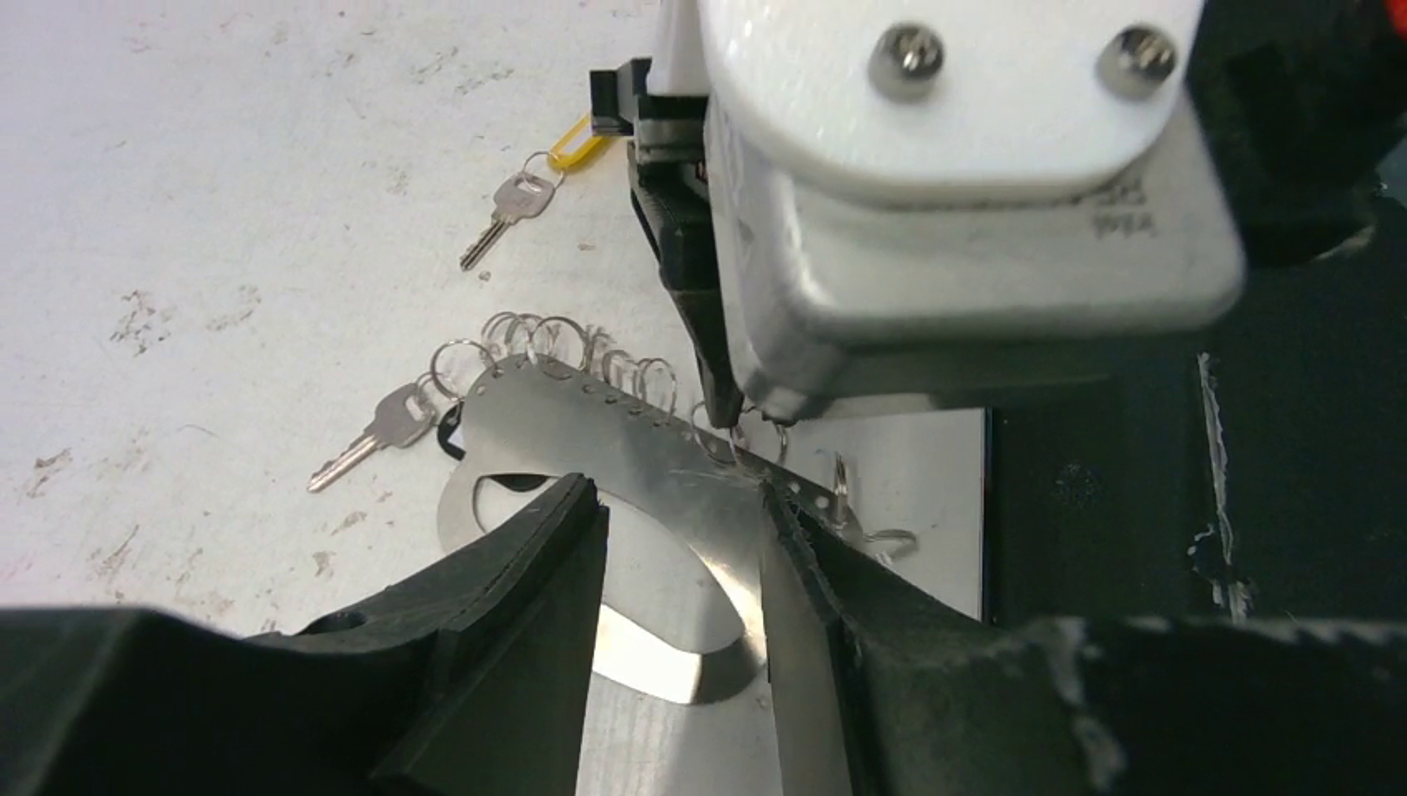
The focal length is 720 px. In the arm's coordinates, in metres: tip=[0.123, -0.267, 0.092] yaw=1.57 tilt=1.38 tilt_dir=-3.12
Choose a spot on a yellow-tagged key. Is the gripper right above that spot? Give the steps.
Yellow-tagged key: pixel (528, 191)
Spot straight below the gripper: (720, 587)
Error right in the image: about -0.082 m
Error up in the image: about 0.172 m
Image right, in the arm's axes = (cos(yaw), sin(yaw)) = (cos(1.57), sin(1.57)) = (0.001, 1.000)
Image up, in the arm's axes = (-sin(yaw), cos(yaw)) = (-1.000, 0.001)
Move = error right * image right + error up * image up = -0.082 * (0.001, 1.000) + 0.172 * (-1.000, 0.001) = (-0.172, -0.082) m
Goal = tip + move = (0.123, -0.267) + (-0.172, -0.082) = (-0.049, -0.349) m
Distance to move = sqrt((-0.172)^2 + (-0.082)^2) = 0.191 m
Lined up (within 0.02 m)? 0.191 >= 0.02, so no
